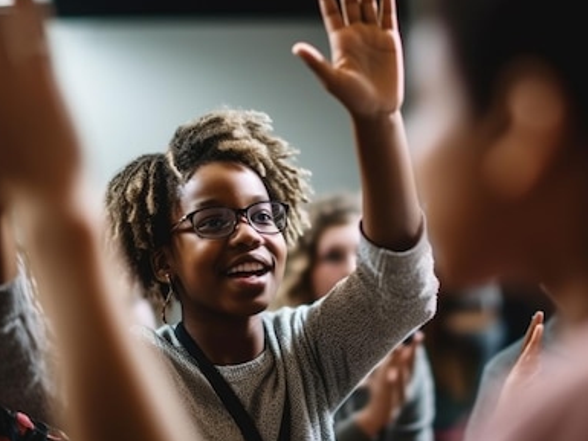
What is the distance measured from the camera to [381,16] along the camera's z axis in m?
0.76

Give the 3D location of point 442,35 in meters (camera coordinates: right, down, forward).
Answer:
(0.08, -0.10, 0.51)

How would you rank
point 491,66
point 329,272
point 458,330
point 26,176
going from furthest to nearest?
point 458,330
point 329,272
point 491,66
point 26,176

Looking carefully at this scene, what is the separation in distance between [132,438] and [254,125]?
21.3 inches

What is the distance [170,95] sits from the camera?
6.71 ft

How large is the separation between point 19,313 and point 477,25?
0.35 m

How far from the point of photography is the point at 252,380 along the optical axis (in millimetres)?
832

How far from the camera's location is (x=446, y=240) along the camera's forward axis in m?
0.54

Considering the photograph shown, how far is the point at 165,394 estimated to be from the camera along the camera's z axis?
45 cm

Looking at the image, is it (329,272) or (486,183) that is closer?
(486,183)

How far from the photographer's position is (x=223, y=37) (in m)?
2.58

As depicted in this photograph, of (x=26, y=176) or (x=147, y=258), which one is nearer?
(x=26, y=176)

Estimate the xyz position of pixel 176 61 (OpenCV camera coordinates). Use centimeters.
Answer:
(-28, -38, 227)

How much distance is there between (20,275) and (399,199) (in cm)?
29

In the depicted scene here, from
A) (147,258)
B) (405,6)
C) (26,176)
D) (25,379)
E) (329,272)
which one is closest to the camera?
(26,176)

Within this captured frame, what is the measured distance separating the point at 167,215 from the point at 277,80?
1185 millimetres

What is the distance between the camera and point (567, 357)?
54 cm

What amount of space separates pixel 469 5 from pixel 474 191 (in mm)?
100

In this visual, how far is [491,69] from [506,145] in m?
0.04

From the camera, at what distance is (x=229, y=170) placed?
872mm

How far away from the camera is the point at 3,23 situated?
430 mm

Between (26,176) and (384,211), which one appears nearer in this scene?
(26,176)

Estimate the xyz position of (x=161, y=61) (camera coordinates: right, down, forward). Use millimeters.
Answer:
(-330, -395, 2388)
